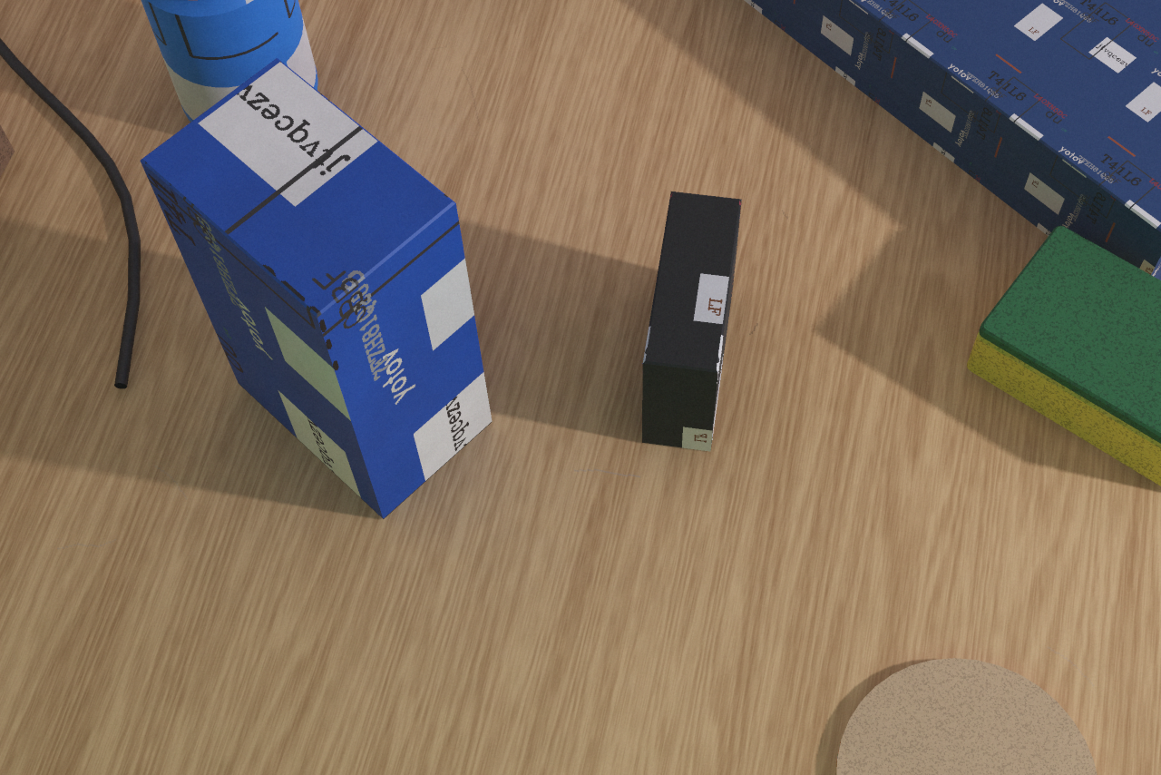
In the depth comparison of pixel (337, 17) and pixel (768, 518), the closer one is pixel (768, 518).
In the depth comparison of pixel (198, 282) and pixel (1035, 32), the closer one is pixel (198, 282).
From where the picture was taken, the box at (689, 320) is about 0.618 meters away.
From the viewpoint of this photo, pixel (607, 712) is 0.613 meters away.
